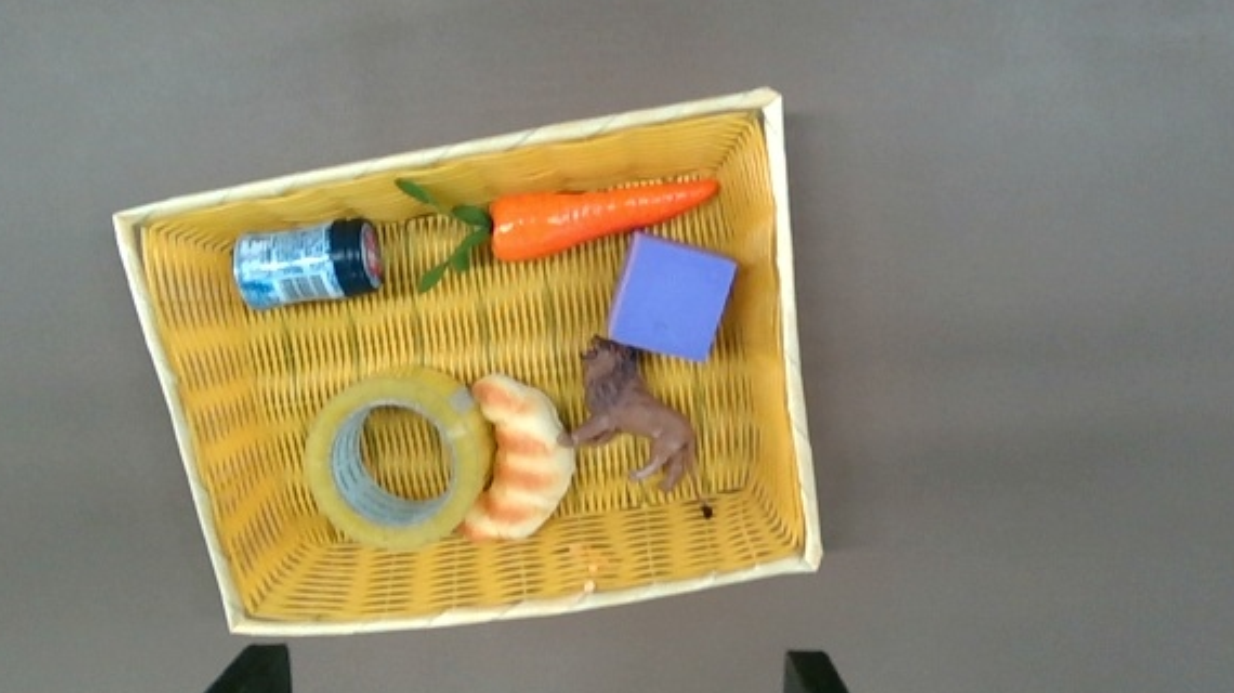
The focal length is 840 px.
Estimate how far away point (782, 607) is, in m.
0.60
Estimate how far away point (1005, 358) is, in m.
0.56
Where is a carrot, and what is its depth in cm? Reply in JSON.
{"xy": [531, 226], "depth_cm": 50.5}
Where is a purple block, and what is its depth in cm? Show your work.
Pixel: (674, 286)
Endpoints: (654, 351), (686, 247)
Size in the image = √((686 - 654)² + (351 - 247)²) = 109 px
True size ≈ 6.3 cm
Depth = focal length × true size / size in the image = 840 × 6.3 / 109 = 48.6 cm
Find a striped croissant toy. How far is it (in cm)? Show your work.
Pixel: (535, 468)
Endpoints: (512, 537), (528, 387)
Size in the image = √((528 - 512)² + (537 - 387)²) = 151 px
True size ≈ 10.1 cm
Depth = focal length × true size / size in the image = 840 × 10.1 / 151 = 56.2 cm
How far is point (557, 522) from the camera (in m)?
0.58
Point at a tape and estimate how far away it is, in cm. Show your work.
Pixel: (371, 514)
Endpoints: (317, 501), (483, 418)
Size in the image = √((483 - 317)² + (501 - 418)²) = 186 px
True size ≈ 11.7 cm
Depth = focal length × true size / size in the image = 840 × 11.7 / 186 = 52.8 cm
